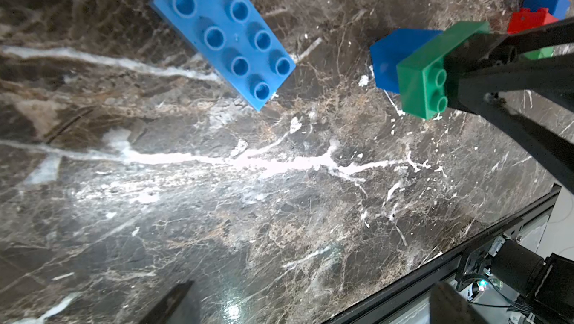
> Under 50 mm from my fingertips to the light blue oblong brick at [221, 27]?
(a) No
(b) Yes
(a)
